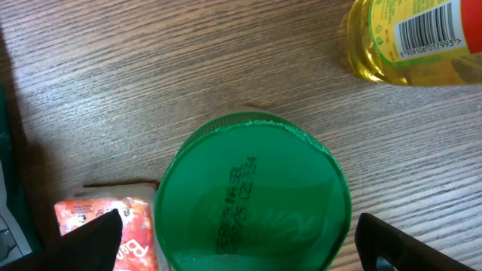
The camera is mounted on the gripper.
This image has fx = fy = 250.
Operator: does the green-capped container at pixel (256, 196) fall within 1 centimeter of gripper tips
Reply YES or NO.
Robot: NO.
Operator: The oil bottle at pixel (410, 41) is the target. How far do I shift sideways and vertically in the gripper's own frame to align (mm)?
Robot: right by 73, up by 64
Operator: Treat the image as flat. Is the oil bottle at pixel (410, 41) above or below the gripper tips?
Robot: Above.
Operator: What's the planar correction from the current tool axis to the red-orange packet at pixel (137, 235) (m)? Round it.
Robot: left by 0.06, down by 0.04
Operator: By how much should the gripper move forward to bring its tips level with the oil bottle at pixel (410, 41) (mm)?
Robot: 39
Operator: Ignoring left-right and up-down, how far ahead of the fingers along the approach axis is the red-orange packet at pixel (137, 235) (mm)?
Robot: 31
